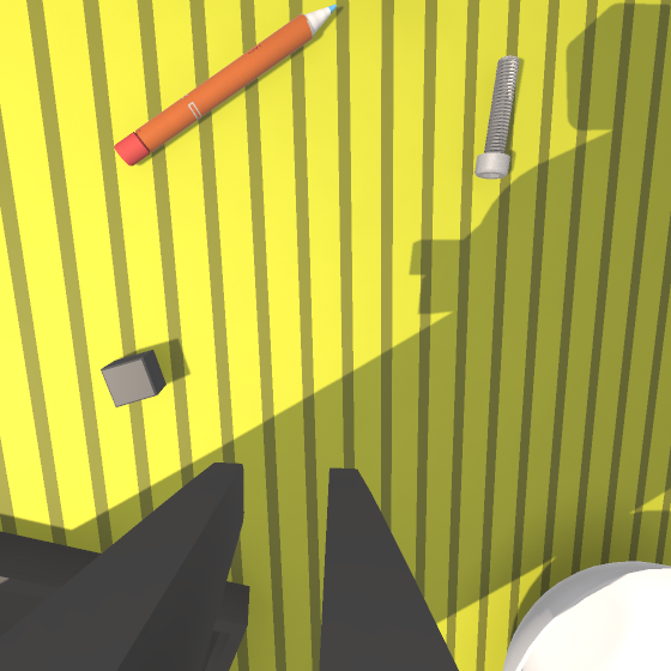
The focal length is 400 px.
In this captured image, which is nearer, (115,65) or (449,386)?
(115,65)

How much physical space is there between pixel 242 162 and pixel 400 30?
97 millimetres

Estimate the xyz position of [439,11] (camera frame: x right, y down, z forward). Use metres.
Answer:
(0.049, -0.154, 0.190)

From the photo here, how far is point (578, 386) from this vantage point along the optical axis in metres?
0.238

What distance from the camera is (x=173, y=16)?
173mm

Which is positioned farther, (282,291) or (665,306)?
(665,306)

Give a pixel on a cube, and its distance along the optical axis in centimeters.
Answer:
(133, 378), 17.7 centimeters

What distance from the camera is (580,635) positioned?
266 mm

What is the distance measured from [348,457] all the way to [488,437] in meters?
0.083

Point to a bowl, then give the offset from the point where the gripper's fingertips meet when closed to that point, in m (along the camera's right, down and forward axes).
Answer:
[599,622], offset (0.187, 0.155, 0.174)

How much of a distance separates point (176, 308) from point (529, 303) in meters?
0.187

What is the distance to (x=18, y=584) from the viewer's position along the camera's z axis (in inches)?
6.98

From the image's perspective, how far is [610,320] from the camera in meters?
0.234

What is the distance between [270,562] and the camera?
0.735ft

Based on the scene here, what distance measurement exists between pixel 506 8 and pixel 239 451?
0.257m

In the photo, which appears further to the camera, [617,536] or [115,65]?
[617,536]

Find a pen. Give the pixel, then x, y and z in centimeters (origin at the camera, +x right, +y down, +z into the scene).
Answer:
(221,86), at (-4.9, -10.6, 17.2)

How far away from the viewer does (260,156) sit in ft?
0.616

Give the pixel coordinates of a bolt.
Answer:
(499, 121)

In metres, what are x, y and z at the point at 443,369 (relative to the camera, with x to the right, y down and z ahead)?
(0.060, 0.019, 0.222)

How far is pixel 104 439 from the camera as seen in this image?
0.649 ft
